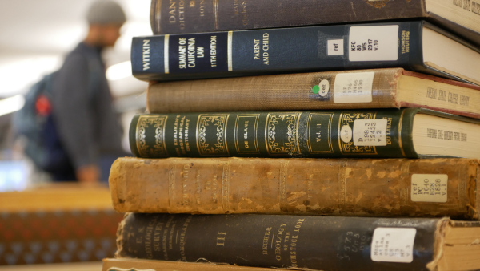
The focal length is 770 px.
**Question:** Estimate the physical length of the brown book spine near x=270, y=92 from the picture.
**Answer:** approximately 22.2 cm

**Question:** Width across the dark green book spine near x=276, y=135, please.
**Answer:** approximately 3.8 cm

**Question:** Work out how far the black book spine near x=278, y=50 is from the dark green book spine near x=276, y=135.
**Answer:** approximately 7.5 cm

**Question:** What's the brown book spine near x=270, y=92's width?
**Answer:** approximately 3.0 cm

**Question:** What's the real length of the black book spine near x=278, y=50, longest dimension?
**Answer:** approximately 25.4 cm

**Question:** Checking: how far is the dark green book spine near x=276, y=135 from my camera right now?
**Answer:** approximately 67.2 cm

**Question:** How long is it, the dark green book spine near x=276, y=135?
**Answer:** approximately 24.6 cm

